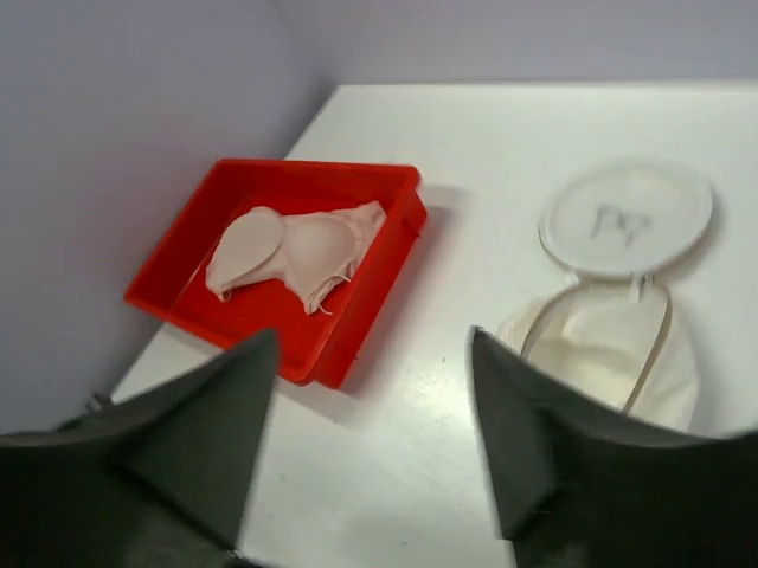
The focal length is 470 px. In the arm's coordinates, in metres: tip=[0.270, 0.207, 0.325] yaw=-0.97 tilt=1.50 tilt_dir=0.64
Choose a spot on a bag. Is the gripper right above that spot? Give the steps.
Bag: pixel (604, 344)
Spot straight below the gripper: (572, 501)
Offset right in the picture ≈ 0.058 m
Offset up in the picture ≈ 0.113 m
Picture right, in the arm's axes = (cos(yaw), sin(yaw)) = (cos(-0.97), sin(-0.97)) = (0.565, -0.825)
Picture up, in the arm's axes = (-sin(yaw), cos(yaw)) = (0.825, 0.565)
Move = offset right × picture right + offset up × picture up = 0.058 × (0.565, -0.825) + 0.113 × (0.825, 0.565) = (0.126, 0.016) m
Target = tip + move = (0.270, 0.207) + (0.126, 0.016) = (0.396, 0.223) m
Length of the move = √(0.126² + 0.016²) = 0.127 m
Lined up (within 0.02 m)? 0.127 ≥ 0.02, so no
